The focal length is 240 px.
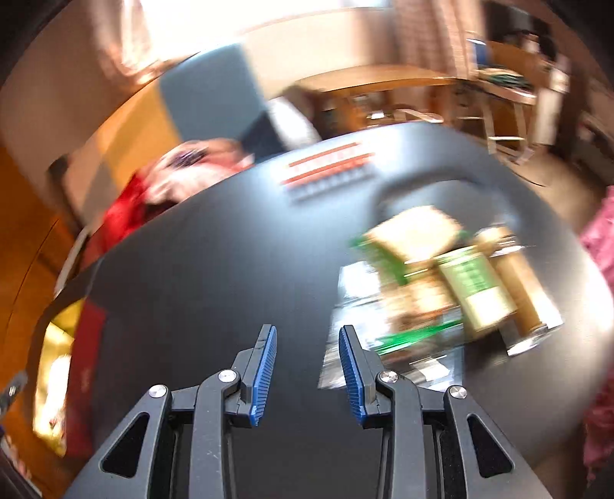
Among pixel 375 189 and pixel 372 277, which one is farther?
pixel 375 189

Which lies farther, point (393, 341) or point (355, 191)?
point (355, 191)

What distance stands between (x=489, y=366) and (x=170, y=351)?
0.319 metres

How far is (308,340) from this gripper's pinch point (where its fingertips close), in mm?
74

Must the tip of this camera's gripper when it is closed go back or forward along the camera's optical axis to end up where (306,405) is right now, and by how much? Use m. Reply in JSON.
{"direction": "forward", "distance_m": 0.036}

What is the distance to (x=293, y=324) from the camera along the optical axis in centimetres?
21.1

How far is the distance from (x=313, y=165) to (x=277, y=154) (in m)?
0.635

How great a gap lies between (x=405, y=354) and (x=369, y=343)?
3.1 centimetres

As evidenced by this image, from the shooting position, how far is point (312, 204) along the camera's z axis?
0.304 m

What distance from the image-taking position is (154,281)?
12.30 inches

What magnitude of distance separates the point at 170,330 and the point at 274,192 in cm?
24.4

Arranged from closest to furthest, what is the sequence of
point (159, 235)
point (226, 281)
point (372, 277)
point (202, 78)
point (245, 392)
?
point (245, 392) < point (372, 277) < point (226, 281) < point (159, 235) < point (202, 78)

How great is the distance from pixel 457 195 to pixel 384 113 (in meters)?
0.756

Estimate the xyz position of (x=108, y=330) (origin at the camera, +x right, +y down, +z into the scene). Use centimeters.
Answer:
(-33.4, 10.4, 28.5)

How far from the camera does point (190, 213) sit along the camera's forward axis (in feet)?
1.296

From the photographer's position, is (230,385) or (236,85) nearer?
(230,385)

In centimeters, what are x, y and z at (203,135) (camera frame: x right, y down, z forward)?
(-40.4, -52.7, 76.1)

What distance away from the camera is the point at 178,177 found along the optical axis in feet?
1.729

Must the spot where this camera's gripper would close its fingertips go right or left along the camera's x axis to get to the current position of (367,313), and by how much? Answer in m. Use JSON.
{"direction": "right", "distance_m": 0.051}

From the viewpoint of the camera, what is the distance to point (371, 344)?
17.9cm

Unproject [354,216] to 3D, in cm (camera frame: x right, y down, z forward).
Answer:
(5.7, -6.2, 27.0)

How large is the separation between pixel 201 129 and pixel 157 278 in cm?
73.1

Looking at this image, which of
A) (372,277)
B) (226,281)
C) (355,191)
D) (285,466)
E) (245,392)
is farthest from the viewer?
(355,191)

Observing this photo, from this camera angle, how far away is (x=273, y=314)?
0.223 metres

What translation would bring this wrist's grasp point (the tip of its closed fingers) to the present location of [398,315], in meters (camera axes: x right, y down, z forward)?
(0.066, -0.003, 0.031)

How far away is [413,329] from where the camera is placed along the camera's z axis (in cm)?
15.3

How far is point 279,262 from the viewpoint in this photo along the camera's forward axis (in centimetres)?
26.0
